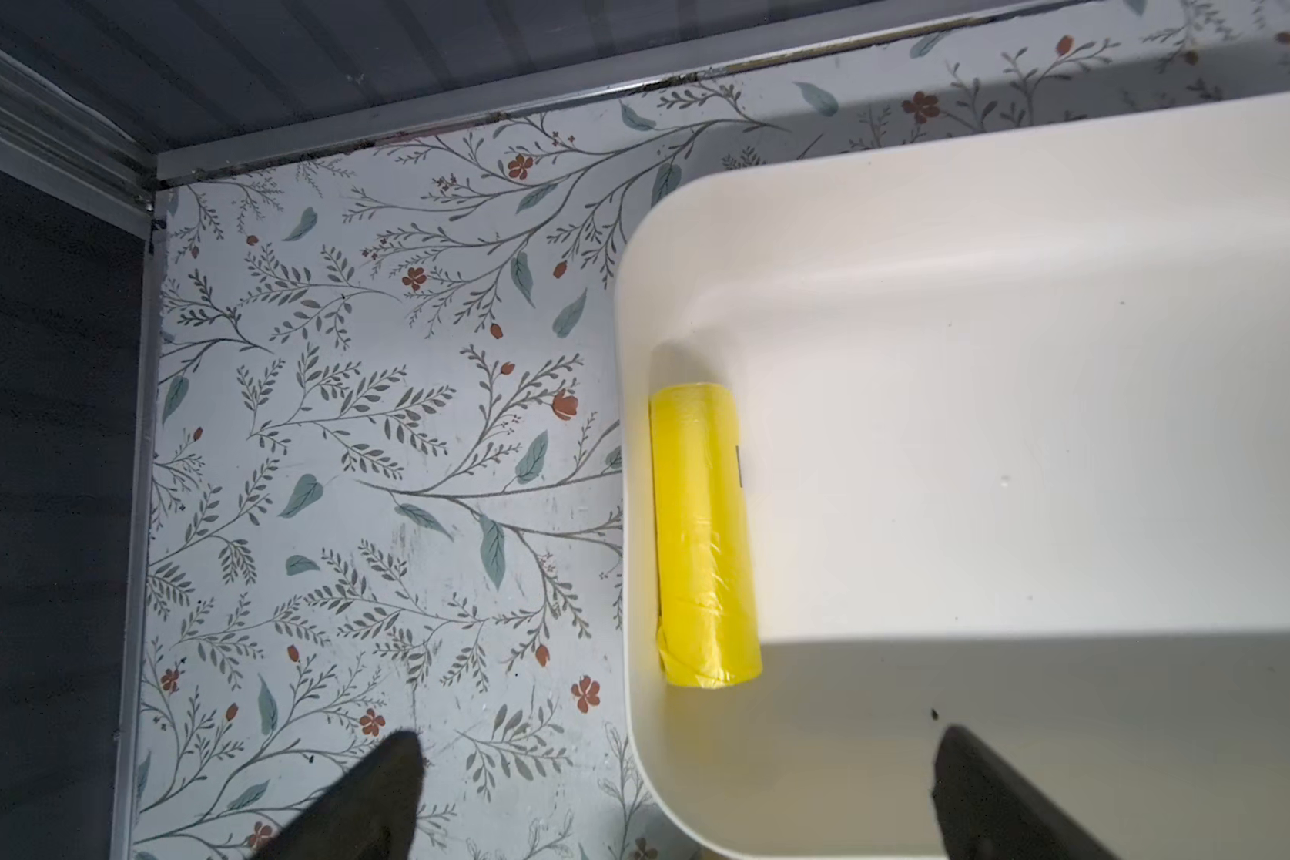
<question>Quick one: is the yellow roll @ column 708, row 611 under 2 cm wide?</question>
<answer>No</answer>
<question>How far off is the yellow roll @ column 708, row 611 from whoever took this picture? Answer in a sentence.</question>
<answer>In camera coordinates, the yellow roll @ column 708, row 611 has a depth of 22.8 cm.</answer>
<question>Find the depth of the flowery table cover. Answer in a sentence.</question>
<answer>The distance between the camera and the flowery table cover comes out to 30.4 cm.</answer>
